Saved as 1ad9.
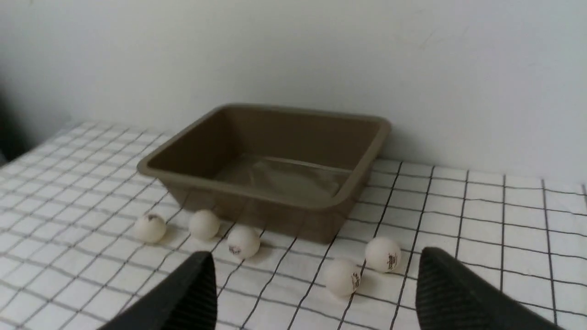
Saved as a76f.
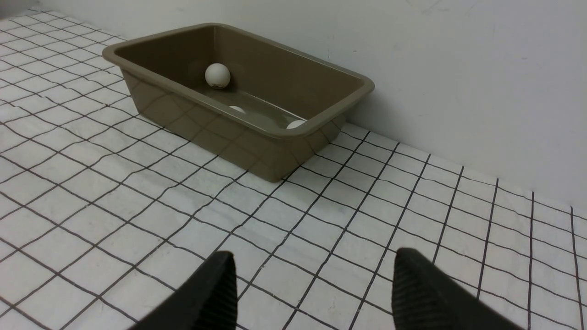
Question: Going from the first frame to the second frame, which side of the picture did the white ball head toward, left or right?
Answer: Left

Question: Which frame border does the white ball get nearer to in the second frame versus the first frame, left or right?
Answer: Left

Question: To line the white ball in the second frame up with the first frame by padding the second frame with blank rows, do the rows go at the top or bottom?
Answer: Top

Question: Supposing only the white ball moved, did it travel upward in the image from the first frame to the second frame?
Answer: Yes

